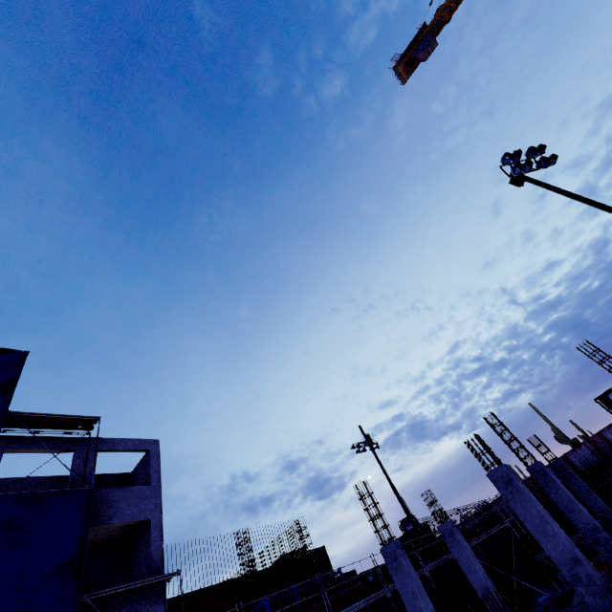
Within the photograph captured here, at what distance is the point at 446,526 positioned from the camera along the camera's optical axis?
1434 cm

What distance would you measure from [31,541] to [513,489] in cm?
1769

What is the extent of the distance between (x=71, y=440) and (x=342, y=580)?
57.3 feet

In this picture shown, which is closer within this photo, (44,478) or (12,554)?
(12,554)

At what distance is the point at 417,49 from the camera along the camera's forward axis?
143 feet

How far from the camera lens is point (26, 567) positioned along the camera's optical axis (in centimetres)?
1146

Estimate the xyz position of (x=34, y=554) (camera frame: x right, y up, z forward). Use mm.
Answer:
(-10493, -9605, 11844)

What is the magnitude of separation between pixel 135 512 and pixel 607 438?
1620 inches

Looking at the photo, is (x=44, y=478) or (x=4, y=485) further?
(x=44, y=478)

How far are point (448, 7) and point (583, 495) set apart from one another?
57.7m

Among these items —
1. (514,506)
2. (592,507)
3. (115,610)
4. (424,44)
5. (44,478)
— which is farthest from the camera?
(424,44)

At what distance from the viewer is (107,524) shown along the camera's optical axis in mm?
15328

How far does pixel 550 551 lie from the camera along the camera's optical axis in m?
8.24

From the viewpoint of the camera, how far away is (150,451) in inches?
763

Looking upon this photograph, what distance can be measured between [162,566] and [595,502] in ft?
70.2

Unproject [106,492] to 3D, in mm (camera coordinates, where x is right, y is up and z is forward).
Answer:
(-10618, -9956, 16297)

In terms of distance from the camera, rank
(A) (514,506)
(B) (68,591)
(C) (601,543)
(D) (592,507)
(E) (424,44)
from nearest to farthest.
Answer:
(A) (514,506)
(C) (601,543)
(B) (68,591)
(D) (592,507)
(E) (424,44)

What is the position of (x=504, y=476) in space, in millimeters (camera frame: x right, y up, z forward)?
(6104, -5251, 9414)

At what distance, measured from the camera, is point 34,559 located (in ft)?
38.5

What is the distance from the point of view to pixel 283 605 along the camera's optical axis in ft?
57.5

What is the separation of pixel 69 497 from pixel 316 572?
1561cm

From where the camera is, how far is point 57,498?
13.5 meters
